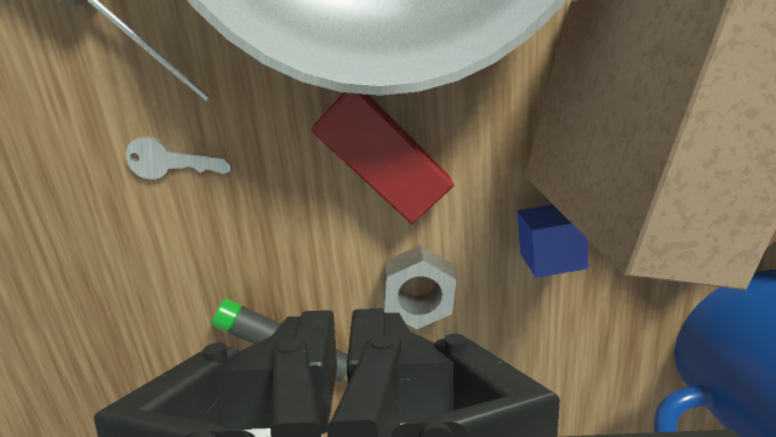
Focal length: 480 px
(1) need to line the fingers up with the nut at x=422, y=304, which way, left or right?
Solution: right
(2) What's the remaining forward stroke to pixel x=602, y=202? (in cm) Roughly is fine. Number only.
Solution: 4
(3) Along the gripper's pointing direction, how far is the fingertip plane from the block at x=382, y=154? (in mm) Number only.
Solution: 88
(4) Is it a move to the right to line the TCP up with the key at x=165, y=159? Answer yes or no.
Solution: no
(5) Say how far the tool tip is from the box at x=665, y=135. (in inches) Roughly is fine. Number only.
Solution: 4
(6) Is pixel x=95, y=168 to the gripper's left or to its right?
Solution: left
